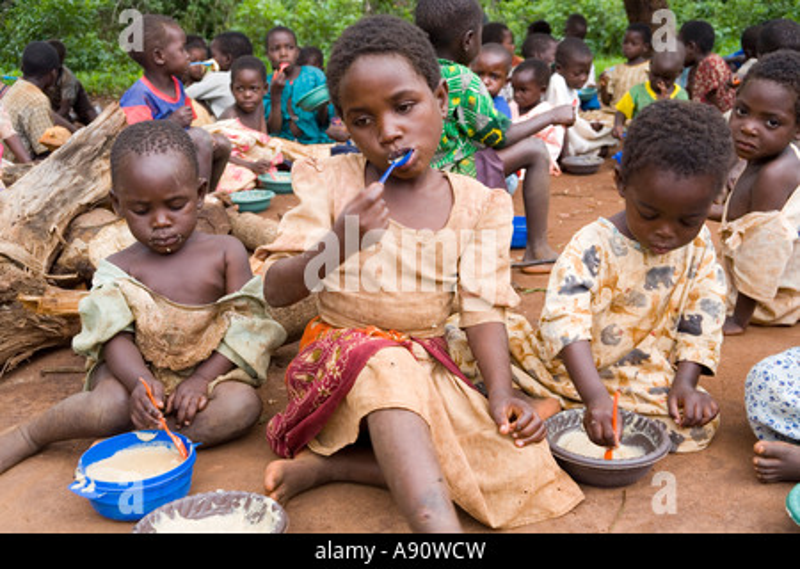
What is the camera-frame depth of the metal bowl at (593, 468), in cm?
193.8
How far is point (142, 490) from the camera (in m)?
1.79
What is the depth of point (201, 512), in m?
1.71
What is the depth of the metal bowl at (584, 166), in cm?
585.2
